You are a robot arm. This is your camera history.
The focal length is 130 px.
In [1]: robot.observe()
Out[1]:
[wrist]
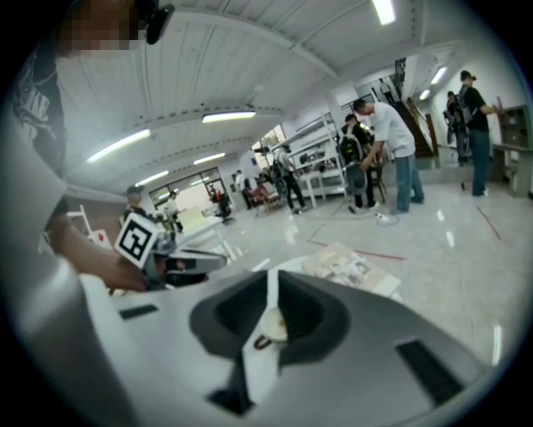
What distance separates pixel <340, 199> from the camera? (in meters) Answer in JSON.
{"answer_m": 2.69}
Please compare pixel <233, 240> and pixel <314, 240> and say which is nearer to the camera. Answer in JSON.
{"answer": "pixel <314, 240>"}
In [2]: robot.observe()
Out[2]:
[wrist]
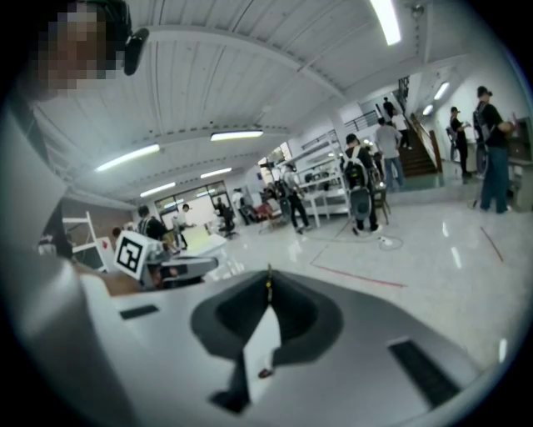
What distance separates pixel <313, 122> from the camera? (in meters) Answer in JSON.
{"answer_m": 2.95}
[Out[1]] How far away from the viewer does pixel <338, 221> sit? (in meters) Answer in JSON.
{"answer_m": 1.89}
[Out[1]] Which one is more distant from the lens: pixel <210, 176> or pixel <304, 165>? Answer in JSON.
{"answer": "pixel <210, 176>"}
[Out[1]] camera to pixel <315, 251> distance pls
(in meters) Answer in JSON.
{"answer_m": 1.47}
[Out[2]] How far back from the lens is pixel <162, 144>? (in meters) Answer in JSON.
{"answer_m": 1.79}
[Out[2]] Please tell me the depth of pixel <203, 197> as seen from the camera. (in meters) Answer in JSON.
{"answer_m": 5.00}
